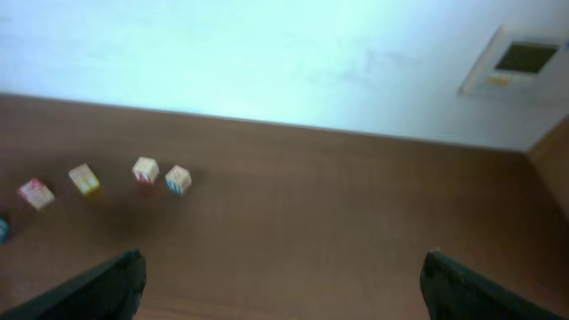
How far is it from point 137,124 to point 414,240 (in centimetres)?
59.3

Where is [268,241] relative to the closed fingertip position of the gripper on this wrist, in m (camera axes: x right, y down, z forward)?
(-0.021, 0.099, 0.375)

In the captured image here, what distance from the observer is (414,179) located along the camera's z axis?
0.584 meters

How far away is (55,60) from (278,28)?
1.524ft

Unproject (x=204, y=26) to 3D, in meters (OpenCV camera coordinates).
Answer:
(-0.136, -0.234, 0.506)

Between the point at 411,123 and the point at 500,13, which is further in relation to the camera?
the point at 411,123

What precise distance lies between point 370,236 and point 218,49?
43.4cm

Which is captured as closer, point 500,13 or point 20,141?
point 500,13

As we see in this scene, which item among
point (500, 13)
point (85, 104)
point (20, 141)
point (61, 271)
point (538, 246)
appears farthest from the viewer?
point (85, 104)

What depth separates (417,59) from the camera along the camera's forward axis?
20.43 inches

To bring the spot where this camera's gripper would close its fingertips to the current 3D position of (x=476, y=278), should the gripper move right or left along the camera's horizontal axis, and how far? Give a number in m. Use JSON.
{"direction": "right", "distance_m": 0.050}

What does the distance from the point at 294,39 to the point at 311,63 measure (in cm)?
5.6

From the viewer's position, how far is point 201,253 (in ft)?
1.461

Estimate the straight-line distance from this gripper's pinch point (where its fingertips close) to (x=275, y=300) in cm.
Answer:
35.7

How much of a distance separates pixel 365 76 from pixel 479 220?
343 mm

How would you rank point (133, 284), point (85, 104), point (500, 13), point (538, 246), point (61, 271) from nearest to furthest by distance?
point (133, 284)
point (61, 271)
point (500, 13)
point (538, 246)
point (85, 104)

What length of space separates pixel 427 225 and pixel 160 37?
0.593 m

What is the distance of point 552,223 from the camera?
0.539 meters

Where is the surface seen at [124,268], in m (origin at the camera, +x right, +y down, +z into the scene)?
(-0.046, 0.032, 0.083)

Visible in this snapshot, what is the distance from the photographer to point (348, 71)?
1.808ft

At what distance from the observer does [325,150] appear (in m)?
0.616

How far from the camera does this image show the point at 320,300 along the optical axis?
1.361 ft

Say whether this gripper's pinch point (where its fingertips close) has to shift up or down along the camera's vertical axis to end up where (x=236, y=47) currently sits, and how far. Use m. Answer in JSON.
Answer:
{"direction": "up", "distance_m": 0.241}

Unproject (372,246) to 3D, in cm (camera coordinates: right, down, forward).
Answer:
(15.0, 14.6, 47.8)

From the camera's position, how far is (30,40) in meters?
0.554

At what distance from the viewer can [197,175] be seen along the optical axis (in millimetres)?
543
